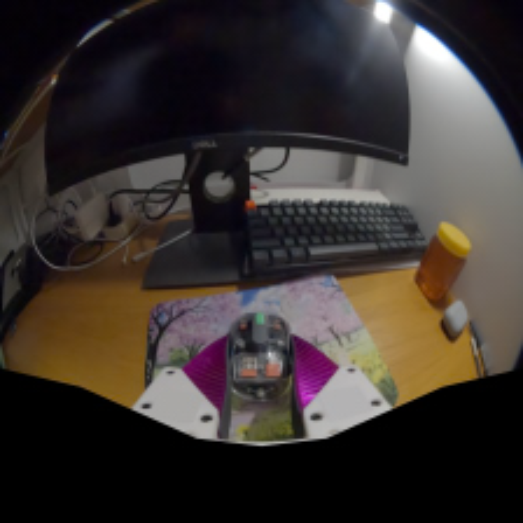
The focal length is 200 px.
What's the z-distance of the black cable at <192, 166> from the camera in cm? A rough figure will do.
23
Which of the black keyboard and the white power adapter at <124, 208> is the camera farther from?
white power adapter
